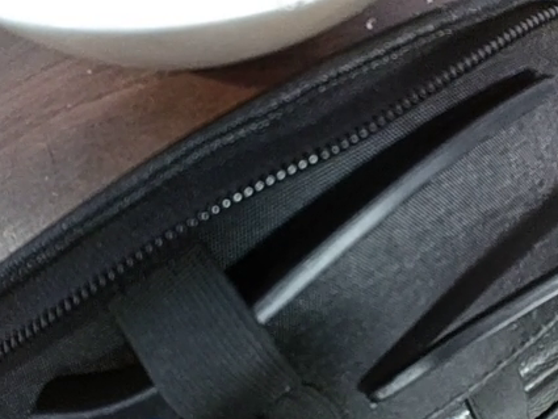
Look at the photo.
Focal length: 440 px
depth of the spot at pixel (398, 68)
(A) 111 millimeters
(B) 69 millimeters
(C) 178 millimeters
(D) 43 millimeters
(B) 69 millimeters

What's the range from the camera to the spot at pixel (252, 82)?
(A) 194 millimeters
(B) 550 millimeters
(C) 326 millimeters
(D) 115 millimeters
(D) 115 millimeters

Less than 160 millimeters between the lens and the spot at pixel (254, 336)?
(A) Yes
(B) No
(A) Yes

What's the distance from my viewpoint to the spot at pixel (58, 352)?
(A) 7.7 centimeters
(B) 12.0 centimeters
(A) 7.7 centimeters

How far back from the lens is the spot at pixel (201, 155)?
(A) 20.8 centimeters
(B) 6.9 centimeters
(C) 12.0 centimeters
(B) 6.9 centimeters

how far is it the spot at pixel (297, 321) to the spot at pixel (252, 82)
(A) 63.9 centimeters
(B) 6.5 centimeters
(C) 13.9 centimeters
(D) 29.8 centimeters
(B) 6.5 centimeters

